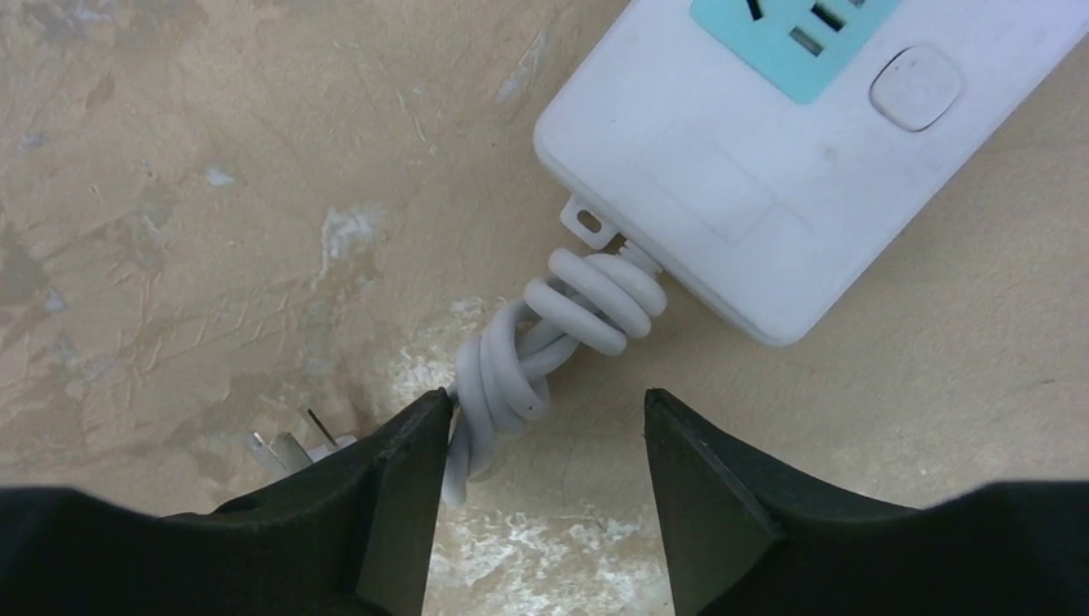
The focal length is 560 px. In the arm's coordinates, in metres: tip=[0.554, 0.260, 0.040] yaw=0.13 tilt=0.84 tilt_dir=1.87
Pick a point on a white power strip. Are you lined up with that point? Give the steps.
White power strip: pixel (762, 125)
Where the gripper would land if it went straight down: (547, 414)
Offset right in the image ≈ 0.051 m
Offset up in the image ≈ 0.067 m
Image right, in the arm's axes = (cos(yaw), sin(yaw)) = (cos(0.13), sin(0.13)) = (0.992, 0.130)
Image up, in the arm's axes = (-sin(yaw), cos(yaw)) = (-0.130, 0.992)
Move = offset right × image right + offset up × image up = 0.051 × (0.992, 0.130) + 0.067 × (-0.130, 0.992) = (0.042, 0.073) m
Goal = tip + move = (0.554, 0.260) + (0.042, 0.073) = (0.596, 0.333) m
Distance to move = √(0.042² + 0.073²) = 0.084 m
Lined up (within 0.02 m)? 0.084 ≥ 0.02, so no
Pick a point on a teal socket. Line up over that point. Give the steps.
Teal socket: pixel (795, 39)
Where the gripper would land if it went straight down: (547, 414)
Offset right in the image ≈ 0.059 m
Offset up in the image ≈ 0.085 m
Image right, in the arm's axes = (cos(yaw), sin(yaw)) = (cos(0.13), sin(0.13)) = (0.992, 0.130)
Image up, in the arm's axes = (-sin(yaw), cos(yaw)) = (-0.130, 0.992)
Move = offset right × image right + offset up × image up = 0.059 × (0.992, 0.130) + 0.085 × (-0.130, 0.992) = (0.047, 0.092) m
Goal = tip + move = (0.554, 0.260) + (0.047, 0.092) = (0.601, 0.352) m
Distance to move = √(0.047² + 0.092²) = 0.103 m
Lined up already (within 0.02 m)? 0.103 ≥ 0.02, so no
